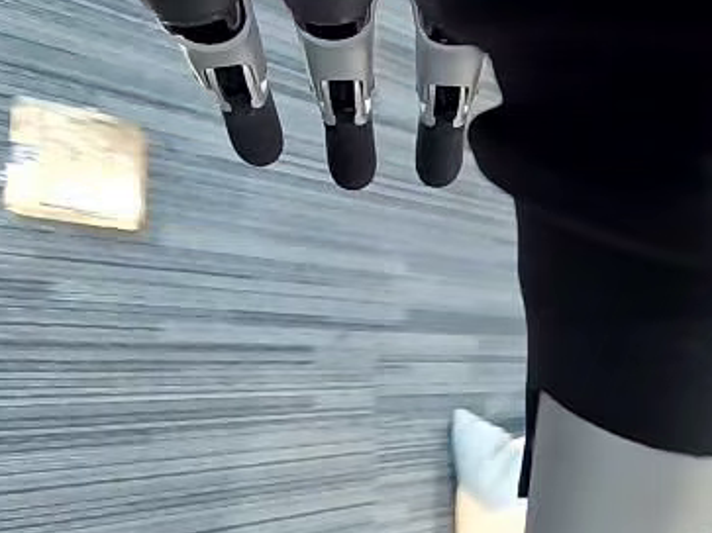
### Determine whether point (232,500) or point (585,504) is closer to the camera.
Point (585,504).

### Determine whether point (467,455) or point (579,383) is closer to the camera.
Point (579,383).

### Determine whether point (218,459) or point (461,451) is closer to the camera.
Point (218,459).

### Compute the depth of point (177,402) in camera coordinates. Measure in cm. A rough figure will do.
64 cm.

